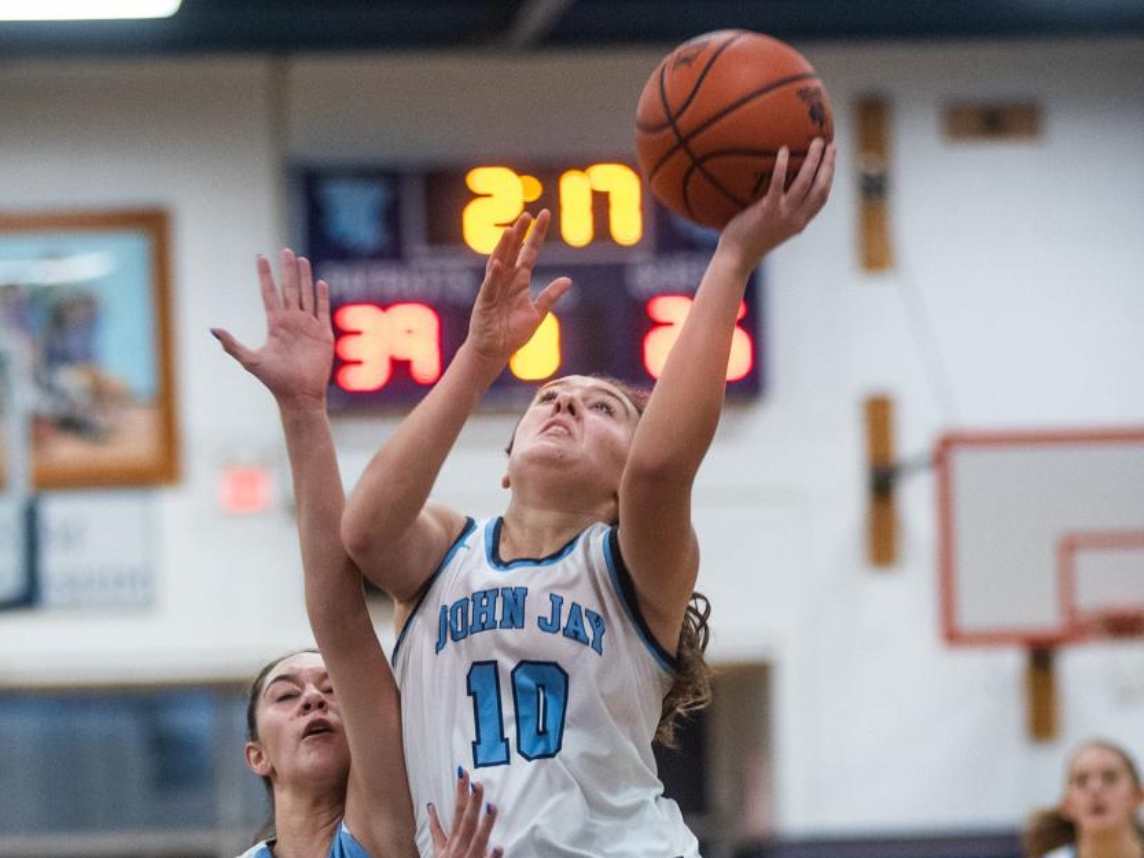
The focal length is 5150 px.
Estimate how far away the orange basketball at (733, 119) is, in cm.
671.8
